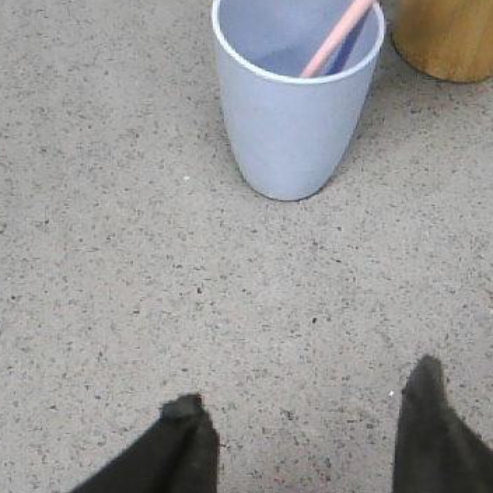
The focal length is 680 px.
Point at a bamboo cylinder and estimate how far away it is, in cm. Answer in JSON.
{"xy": [457, 32], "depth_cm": 41.7}
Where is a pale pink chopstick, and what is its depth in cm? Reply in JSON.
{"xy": [336, 32], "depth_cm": 31.2}
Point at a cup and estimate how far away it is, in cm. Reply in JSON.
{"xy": [289, 123], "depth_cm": 31.6}
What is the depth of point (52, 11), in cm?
44.4
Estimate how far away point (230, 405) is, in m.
0.331
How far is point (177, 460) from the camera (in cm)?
9.4
